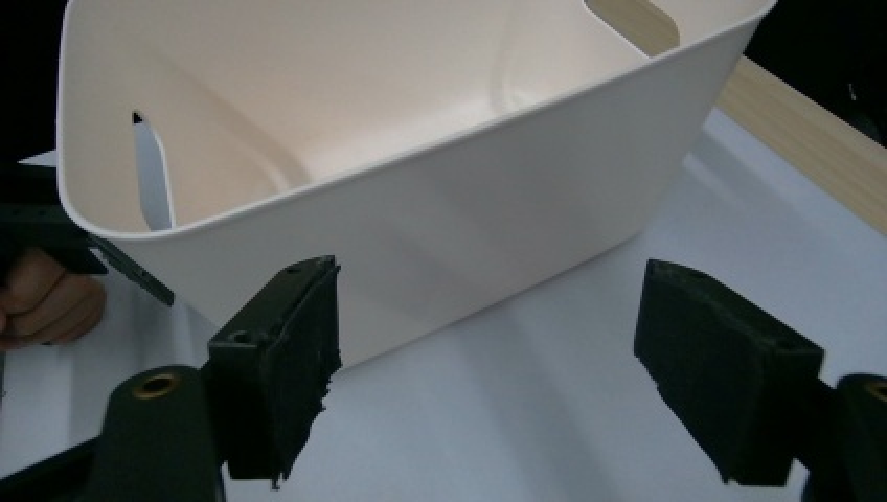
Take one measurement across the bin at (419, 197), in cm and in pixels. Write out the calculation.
Actual size ≈ 24.8 cm
Edges: (59, 184), (668, 184)
Size in pixels = 668 - 59 = 609 px
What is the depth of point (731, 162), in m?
0.31
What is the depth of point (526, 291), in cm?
27.1
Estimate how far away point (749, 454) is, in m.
0.07
